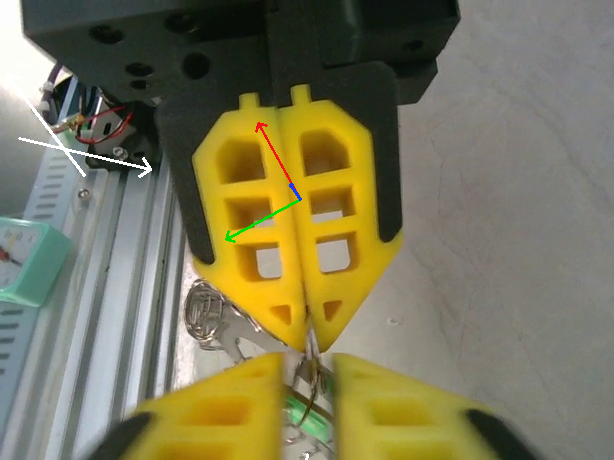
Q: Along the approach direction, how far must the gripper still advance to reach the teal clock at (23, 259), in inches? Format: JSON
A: {"value_in": 6.9}
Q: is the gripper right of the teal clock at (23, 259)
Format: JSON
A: {"value": true}
